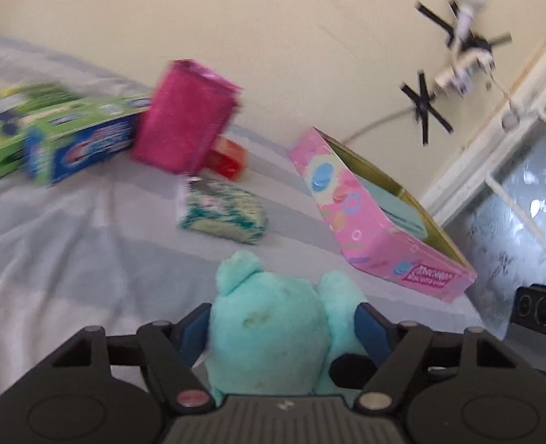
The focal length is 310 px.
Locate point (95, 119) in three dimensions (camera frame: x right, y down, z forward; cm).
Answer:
(-13.5, -8.0, 19.9)

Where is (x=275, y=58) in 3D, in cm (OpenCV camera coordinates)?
(0.3, -28.3, 48.2)

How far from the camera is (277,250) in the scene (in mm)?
291

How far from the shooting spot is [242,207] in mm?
264

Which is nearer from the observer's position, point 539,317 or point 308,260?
point 539,317

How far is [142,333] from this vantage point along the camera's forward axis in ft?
0.294

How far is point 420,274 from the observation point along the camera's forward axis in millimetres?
398

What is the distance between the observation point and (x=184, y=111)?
0.818 ft

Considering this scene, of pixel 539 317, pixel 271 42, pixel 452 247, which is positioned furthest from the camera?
pixel 452 247

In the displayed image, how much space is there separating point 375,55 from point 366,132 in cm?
17.7

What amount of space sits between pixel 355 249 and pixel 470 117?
63.0cm

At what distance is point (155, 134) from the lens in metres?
0.256

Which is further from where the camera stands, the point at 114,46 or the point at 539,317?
the point at 114,46

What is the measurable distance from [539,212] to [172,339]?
87.4 centimetres

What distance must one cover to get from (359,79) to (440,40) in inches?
8.81

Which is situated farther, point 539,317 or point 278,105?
point 278,105

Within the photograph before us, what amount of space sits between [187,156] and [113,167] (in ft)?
0.229

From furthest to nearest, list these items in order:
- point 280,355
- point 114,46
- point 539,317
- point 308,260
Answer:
point 114,46
point 308,260
point 539,317
point 280,355

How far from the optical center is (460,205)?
783mm

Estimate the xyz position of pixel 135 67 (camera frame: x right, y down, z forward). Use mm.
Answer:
(-222, -252, 421)

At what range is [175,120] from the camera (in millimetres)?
253

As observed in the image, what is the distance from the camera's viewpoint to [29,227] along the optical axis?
0.474 ft

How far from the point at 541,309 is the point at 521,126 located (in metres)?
0.800
